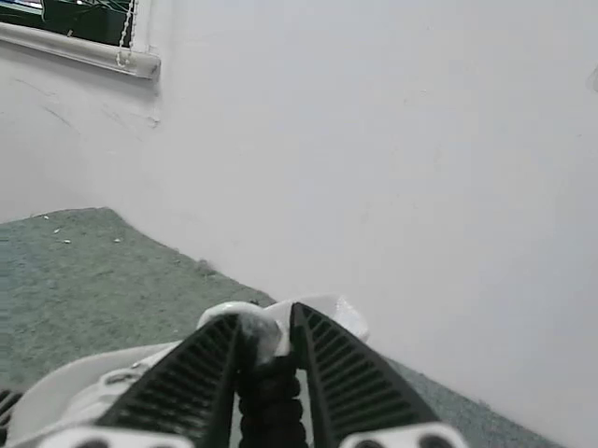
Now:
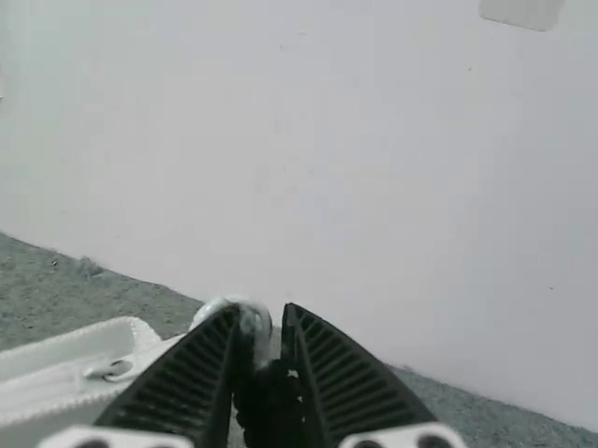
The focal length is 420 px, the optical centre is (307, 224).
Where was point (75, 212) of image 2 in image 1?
[201, 220]
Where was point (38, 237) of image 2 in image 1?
[166, 237]
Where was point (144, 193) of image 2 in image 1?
[263, 212]
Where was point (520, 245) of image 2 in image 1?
out of view
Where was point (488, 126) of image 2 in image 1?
out of view
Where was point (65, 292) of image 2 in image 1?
[186, 286]
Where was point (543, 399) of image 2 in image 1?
out of view
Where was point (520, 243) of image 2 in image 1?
out of view
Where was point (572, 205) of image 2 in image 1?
out of view
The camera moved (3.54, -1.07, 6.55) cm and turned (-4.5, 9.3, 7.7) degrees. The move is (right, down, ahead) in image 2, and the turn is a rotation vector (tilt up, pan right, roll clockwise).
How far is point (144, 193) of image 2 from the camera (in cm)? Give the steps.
In image 1: (263, 212)
Lens distortion: small
Without the rotation = (263, 212) rotated by (4.5, -9.3, -7.7) degrees = (188, 189)
Parallax in x = 188 − 144 = 44 px
Pixels from centre = 188 − 307 = -119 px
Depth = (focal length × move right − pixels from centre × move ahead) / parallax = (420 × 3.54 − (-119) × 6.55) / 44 = (1486.8 − (-779.45)) / 44 = 2266.25 / 44 = 51.5 cm
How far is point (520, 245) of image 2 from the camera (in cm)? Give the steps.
In image 1: out of view, so can't triangulate
Estimated depth ≈ 37.6 cm
